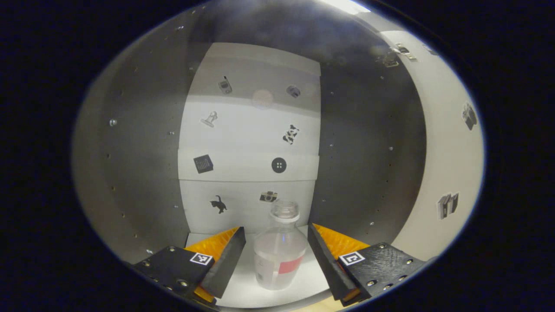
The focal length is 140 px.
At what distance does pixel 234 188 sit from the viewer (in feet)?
1.103

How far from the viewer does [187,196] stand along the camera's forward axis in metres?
0.290

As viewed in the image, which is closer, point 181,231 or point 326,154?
point 181,231

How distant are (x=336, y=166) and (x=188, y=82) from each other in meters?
0.463

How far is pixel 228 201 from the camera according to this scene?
0.332 meters

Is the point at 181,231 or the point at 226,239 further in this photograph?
the point at 181,231

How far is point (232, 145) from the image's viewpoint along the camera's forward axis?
1.076 feet

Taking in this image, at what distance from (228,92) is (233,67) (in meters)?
0.099

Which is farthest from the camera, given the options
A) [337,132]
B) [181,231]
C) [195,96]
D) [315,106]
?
[315,106]

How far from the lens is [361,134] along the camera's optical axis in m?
0.271

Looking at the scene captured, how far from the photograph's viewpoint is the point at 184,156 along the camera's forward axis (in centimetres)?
28.3

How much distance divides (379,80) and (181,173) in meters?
0.533

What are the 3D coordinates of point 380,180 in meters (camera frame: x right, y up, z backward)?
(0.213, -0.052, -0.220)

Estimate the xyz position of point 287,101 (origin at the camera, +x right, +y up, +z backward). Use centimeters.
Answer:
(3.4, 19.0, -37.6)

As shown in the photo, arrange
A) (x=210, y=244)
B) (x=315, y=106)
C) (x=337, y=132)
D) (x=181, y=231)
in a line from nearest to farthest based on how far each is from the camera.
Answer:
1. (x=210, y=244)
2. (x=181, y=231)
3. (x=337, y=132)
4. (x=315, y=106)

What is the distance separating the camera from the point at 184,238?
239 mm

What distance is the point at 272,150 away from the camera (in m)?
0.368

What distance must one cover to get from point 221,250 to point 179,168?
27.4cm

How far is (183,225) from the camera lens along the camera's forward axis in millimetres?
255

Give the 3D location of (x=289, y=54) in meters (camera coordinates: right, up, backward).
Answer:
(0.049, 0.429, -0.365)

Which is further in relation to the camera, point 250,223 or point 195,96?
point 250,223

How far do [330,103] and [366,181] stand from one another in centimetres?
27.3

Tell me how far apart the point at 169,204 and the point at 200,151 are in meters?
0.162
